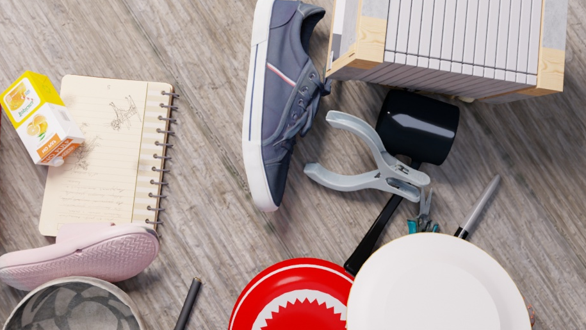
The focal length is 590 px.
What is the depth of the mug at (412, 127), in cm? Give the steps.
Edges: (377, 117), (453, 140)
Physical span ≈ 10.8 cm
Apparent span = √((453 - 377)² + (140 - 117)²) = 79 px
Distance = focal length × physical span / apparent span = 590 × 10.8 / 79 = 80.7 cm
